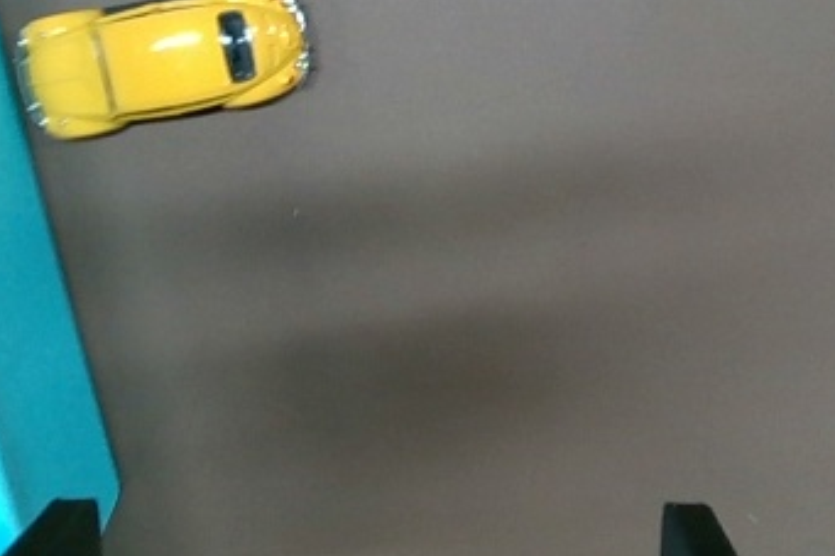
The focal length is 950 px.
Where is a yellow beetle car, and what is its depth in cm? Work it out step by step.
Position in the image: (228, 45)
Opposite edges: (20, 84), (307, 35)
Size in pixels = √((307 − 20)² + (84 − 35)²) = 291 px
True size ≈ 11.0 cm
Distance from the camera = focal length × true size ÷ size in pixels = 950 × 11.0 ÷ 291 = 35.9 cm
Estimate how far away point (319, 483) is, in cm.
41.3
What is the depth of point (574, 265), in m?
0.398
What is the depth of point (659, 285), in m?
0.400
